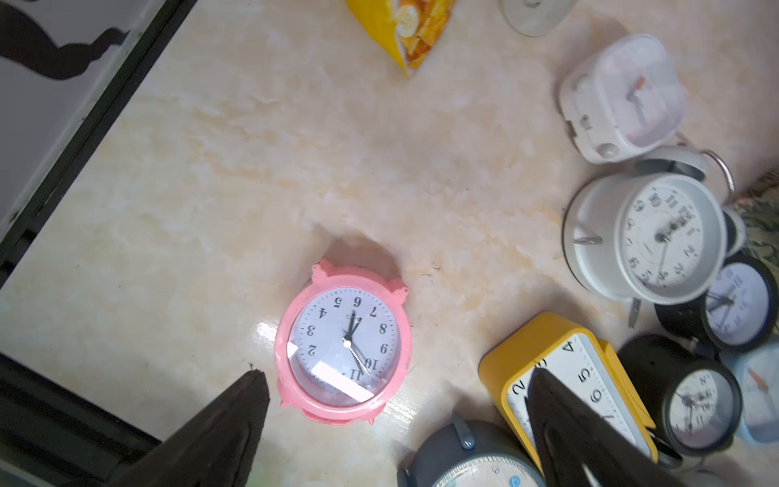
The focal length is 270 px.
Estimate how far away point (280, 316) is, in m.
0.239
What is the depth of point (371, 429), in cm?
24.9
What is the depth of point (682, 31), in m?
0.281
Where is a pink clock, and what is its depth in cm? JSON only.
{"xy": [345, 330], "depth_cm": 21.4}
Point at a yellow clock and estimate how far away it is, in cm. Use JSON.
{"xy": [553, 343], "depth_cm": 22.3}
